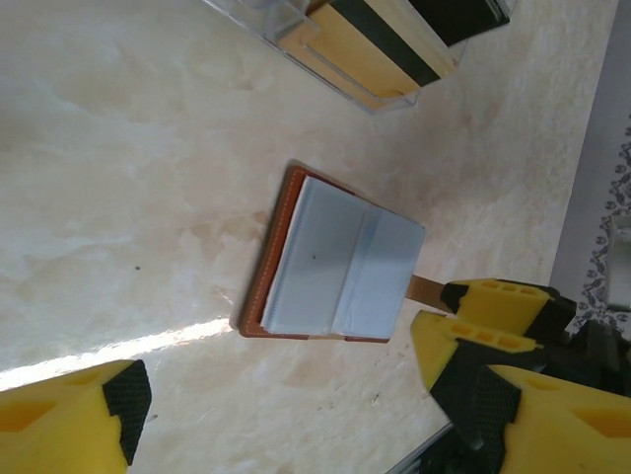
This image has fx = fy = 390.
Point 535,425 or the card holder at 335,263, which one's closer?

Point 535,425

Depth order question: does the thin tan strip at 425,286 come after point 483,354 going away from the camera? Answer yes or no.

Yes

Of point 311,251 and point 471,414, which one is farther from the camera?

Point 311,251

From the card holder at 335,263, how far is the thin tan strip at 425,286?

Roughly 11.4 cm

